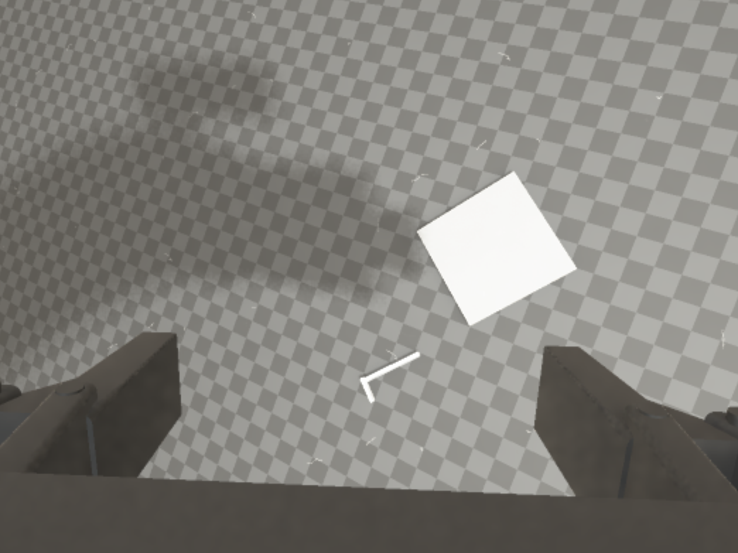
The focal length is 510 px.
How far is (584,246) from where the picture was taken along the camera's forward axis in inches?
9.76

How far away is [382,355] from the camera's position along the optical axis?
0.28 metres

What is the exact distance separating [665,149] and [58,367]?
15.72 inches

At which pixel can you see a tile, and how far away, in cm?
(495, 249), 25.9 cm

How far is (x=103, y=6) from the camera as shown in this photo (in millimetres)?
380

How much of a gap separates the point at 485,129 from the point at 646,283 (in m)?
0.11

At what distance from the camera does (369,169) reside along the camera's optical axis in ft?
0.95

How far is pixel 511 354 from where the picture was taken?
25.4 centimetres

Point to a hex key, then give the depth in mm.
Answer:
(383, 371), 273 mm

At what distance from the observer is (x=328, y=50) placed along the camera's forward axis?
12.12 inches

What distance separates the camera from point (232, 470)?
30.1 cm

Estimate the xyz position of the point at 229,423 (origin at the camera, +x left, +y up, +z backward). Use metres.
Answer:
(0.085, -0.089, -0.305)

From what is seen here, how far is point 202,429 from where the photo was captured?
311 mm

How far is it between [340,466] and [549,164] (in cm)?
19.2

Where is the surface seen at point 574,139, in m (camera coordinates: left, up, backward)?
(-0.100, 0.067, -0.254)
